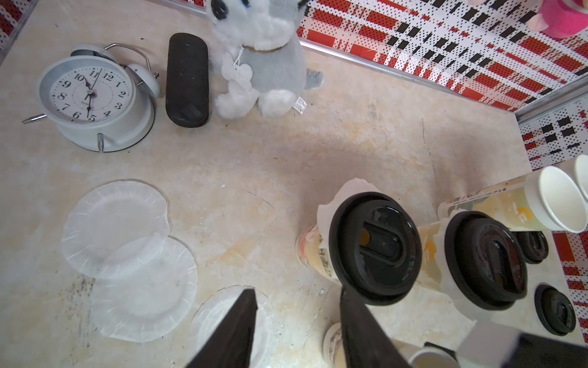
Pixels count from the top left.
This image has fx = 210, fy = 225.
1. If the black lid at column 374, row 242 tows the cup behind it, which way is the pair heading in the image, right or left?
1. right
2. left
2. left
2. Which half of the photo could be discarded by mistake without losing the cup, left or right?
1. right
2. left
2. left
